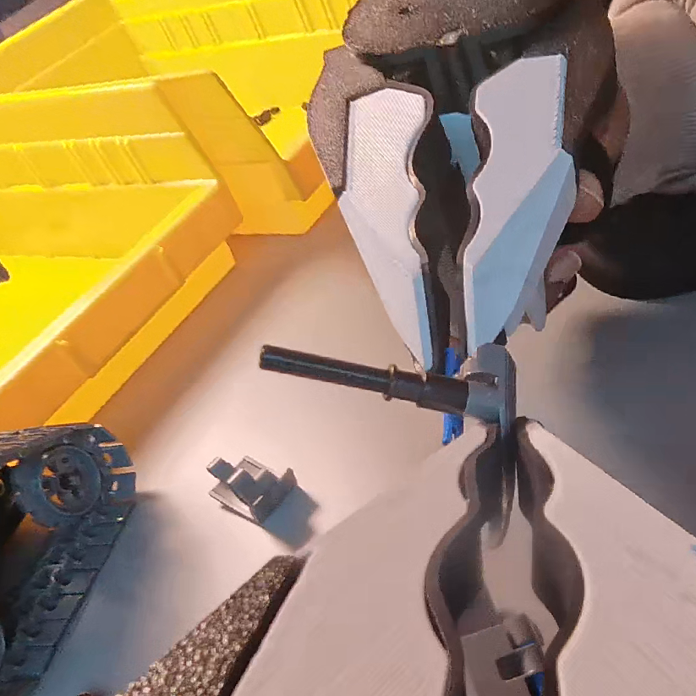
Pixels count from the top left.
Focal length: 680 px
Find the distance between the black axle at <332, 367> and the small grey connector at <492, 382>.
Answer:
1.4 in
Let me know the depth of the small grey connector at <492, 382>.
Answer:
5.9 in
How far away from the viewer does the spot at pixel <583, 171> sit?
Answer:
7.9 in
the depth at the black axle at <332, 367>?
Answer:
6.1 in
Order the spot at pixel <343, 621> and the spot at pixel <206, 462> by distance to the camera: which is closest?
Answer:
The spot at pixel <343, 621>
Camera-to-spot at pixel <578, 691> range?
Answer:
2.6 in
